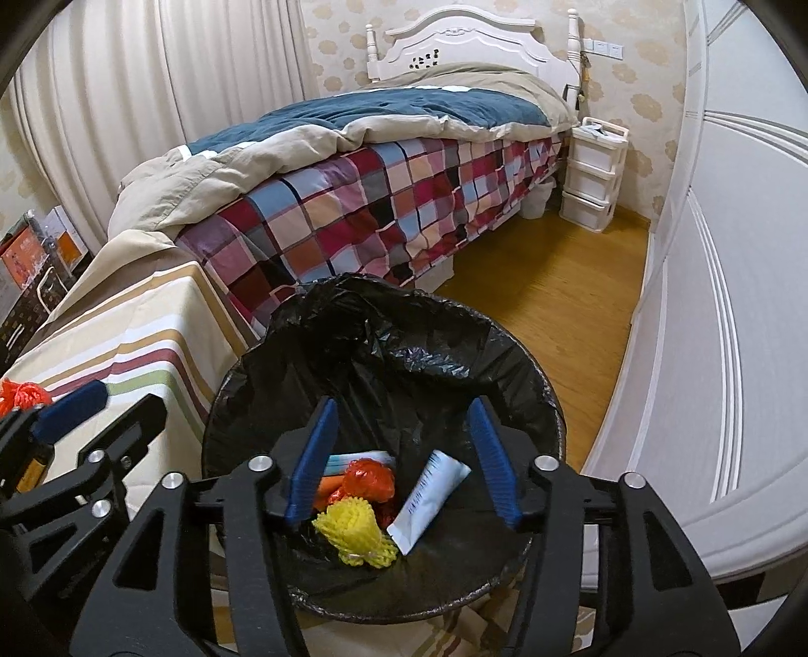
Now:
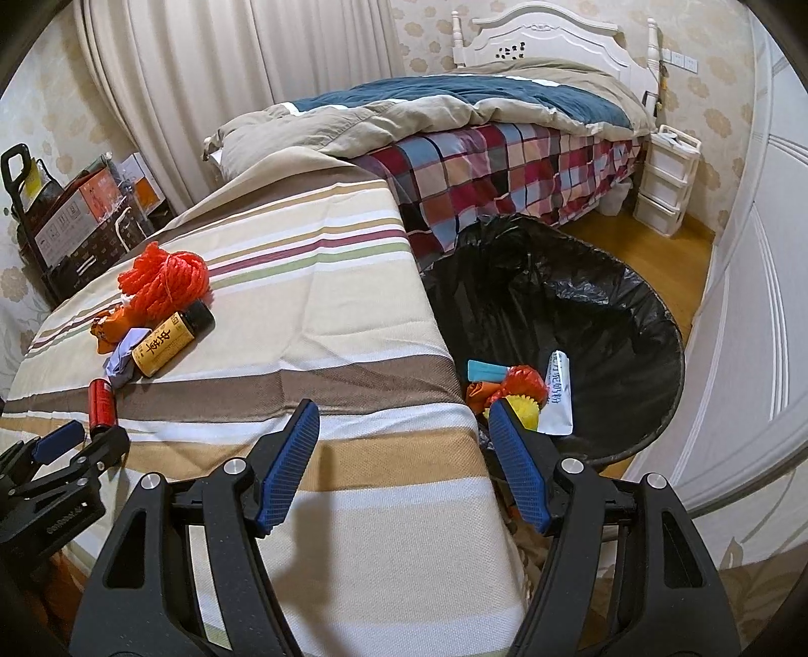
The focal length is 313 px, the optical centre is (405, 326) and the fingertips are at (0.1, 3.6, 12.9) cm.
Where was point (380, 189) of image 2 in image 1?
[182, 279]
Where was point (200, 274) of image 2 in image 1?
[38, 405]
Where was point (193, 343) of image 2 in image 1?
[43, 475]
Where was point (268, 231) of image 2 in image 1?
[97, 340]
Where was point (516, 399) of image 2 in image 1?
[352, 502]
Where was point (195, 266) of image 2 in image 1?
[35, 398]
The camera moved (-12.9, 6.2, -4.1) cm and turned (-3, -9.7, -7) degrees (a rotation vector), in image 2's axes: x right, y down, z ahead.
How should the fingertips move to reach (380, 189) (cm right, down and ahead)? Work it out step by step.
In image 1: (182, 279)
Lens distortion: too large to triangulate
Estimated depth ≈ 29.9 cm
Right of the camera ≈ -2.6 cm
Down from the camera ≈ -14.0 cm
From the fingertips = (right, down, depth) − fingertips = (-2.6, -14.0, 29.9) − (0.1, 3.6, 12.9) = (-2.7, -17.6, 17.0) cm
Between the fingers? no
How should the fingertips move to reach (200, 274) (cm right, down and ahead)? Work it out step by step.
In image 1: (38, 405)
Lens distortion: too large to triangulate
Estimated depth ≈ 19.7 cm
Right of the camera ≈ -15.5 cm
Down from the camera ≈ -3.9 cm
From the fingertips = (right, down, depth) − fingertips = (-15.5, -3.9, 19.7) − (0.1, 3.6, 12.9) = (-15.6, -7.5, 6.8) cm
Between the fingers? no
